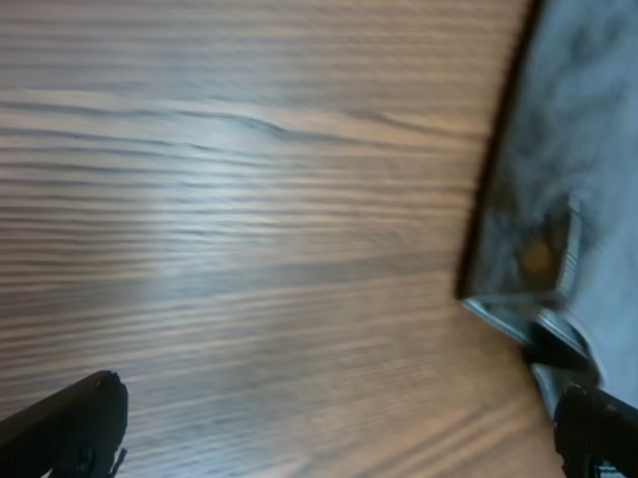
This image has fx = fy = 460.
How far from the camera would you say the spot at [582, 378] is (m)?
0.244 meters

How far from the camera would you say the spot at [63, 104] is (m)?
0.173 meters

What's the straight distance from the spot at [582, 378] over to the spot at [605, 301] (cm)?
4.5 centimeters

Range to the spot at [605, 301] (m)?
0.240 meters

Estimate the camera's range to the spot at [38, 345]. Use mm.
171 millimeters

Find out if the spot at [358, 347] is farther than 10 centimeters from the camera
yep

